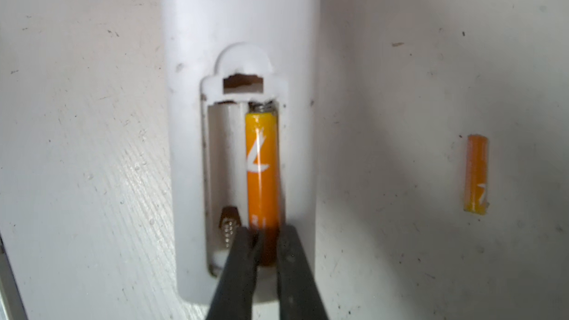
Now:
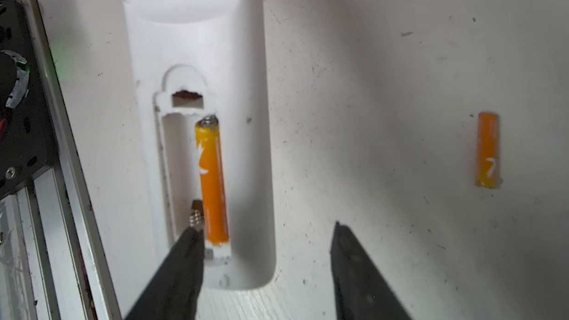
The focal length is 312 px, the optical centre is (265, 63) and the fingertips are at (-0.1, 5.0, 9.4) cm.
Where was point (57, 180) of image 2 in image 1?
out of view
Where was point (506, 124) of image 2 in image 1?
[493, 147]
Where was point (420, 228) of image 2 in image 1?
[409, 257]
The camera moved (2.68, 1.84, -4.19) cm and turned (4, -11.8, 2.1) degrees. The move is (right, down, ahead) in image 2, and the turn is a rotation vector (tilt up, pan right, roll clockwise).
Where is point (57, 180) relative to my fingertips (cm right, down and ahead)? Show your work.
Match in image 1: out of view, so can't triangulate
Depth ≈ 27.8 cm
Right of the camera ≈ -18.6 cm
Down from the camera ≈ 9.8 cm
Offset = (right, down, depth) - fingertips = (-18.6, 9.8, 27.8) - (-0.1, 5.0, 9.4) = (-18.5, 4.8, 18.4) cm
Between the fingers? no
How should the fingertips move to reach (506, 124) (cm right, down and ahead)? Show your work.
Match in image 1: (493, 147)
Lens distortion: small
Without the rotation = (493, 147) rotated by (-4, 11.8, -2.1) degrees = (623, 180)
Disparity in x = 623 - 506 = 117 px
Pixels from centre = 623 - 265 = 358 px
Depth = (focal length * move right - pixels from centre * move ahead) / disparity = (312 * 2.68 - 358 * (-4.19)) / 117 = (836.16 - (-1500.02)) / 117 = 2336.18 / 117 = 20.0 cm
Right of the camera ≈ 15.5 cm
Down from the camera ≈ 3.7 cm
Offset = (right, down, depth) - fingertips = (15.5, 3.7, 20.0) - (-0.1, 5.0, 9.4) = (15.6, -1.3, 10.6) cm
Between the fingers? no
